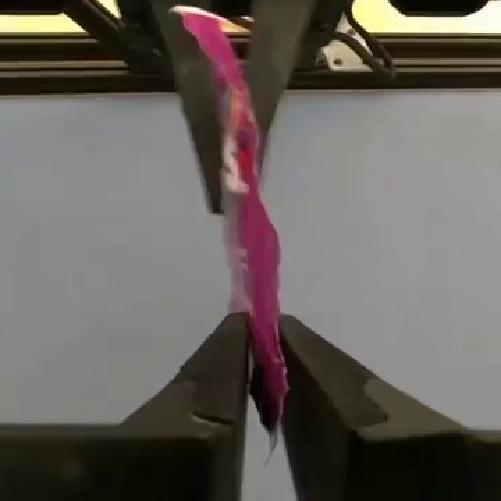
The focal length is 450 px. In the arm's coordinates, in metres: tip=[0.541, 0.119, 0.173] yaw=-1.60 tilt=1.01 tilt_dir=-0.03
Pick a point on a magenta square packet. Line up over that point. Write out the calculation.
Magenta square packet: pixel (251, 235)
Going straight down, the gripper lands at: (266, 328)
Offset right in the picture ≈ -0.005 m
Offset up in the picture ≈ 0.004 m
Picture right, in the arm's axes = (cos(yaw), sin(yaw)) = (cos(-1.60), sin(-1.60)) = (-0.029, -1.000)
Picture up, in the arm's axes = (-sin(yaw), cos(yaw)) = (1.000, -0.029)
Move = offset right × picture right + offset up × picture up = -0.005 × (-0.029, -1.000) + 0.004 × (1.000, -0.029) = (0.004, 0.005) m
New position = tip + move = (0.541, 0.119) + (0.004, 0.005) = (0.545, 0.124) m
Length of the move = √(0.004² + 0.005²) = 0.006 m
Already lined up (within 0.02 m)? 0.006 < 0.02, so yes
